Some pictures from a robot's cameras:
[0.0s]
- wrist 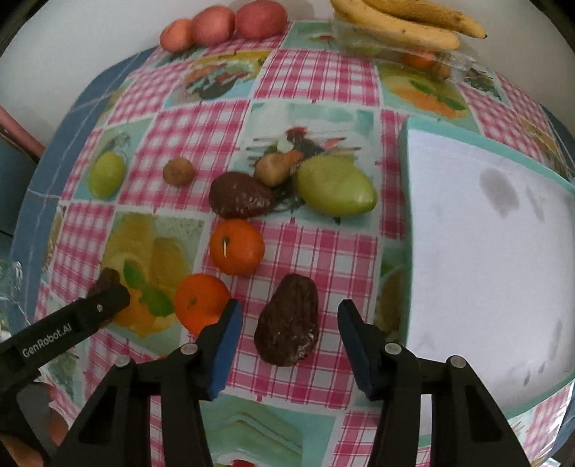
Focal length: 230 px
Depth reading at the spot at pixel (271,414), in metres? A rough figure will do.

Roughly 0.12 metres.

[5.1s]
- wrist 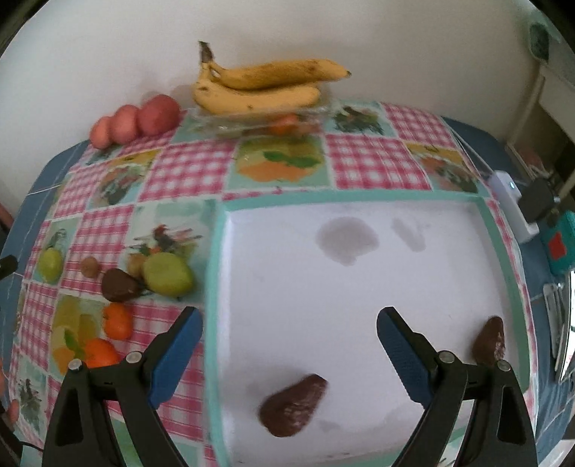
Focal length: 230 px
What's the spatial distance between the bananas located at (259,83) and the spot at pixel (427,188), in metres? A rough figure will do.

Straight line: 0.25 metres.

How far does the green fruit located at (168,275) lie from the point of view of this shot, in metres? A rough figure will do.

Roughly 0.16 metres from the viewpoint.

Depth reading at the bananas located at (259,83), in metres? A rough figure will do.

0.26 metres from the camera.

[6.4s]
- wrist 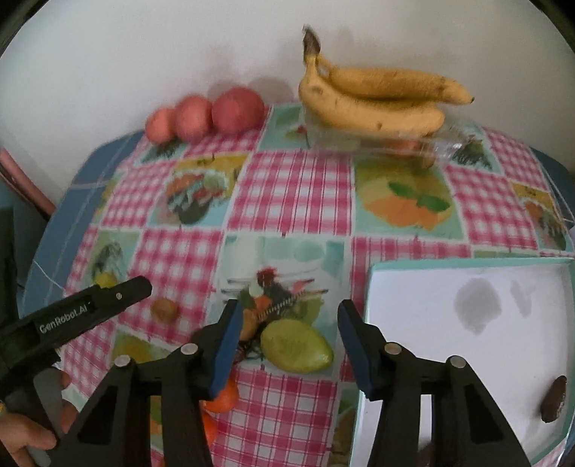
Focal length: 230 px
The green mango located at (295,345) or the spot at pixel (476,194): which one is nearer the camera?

The green mango located at (295,345) is in front.

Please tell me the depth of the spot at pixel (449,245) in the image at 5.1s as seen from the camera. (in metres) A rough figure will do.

Depth: 0.19 metres.

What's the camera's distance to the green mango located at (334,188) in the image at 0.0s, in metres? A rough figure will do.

Maybe 0.13 metres.

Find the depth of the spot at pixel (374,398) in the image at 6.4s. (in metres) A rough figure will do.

The spot at pixel (374,398) in the image at 6.4s sits about 0.06 metres away.

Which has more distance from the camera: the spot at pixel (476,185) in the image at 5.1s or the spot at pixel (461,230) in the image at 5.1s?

The spot at pixel (476,185) in the image at 5.1s, by depth.

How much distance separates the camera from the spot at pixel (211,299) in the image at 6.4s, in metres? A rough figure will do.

The spot at pixel (211,299) in the image at 6.4s sits about 0.19 metres away.

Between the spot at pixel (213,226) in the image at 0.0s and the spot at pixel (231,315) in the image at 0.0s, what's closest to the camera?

The spot at pixel (231,315) in the image at 0.0s is nearer the lens.

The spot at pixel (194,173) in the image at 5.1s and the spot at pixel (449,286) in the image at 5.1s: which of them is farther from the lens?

The spot at pixel (194,173) in the image at 5.1s, by depth.

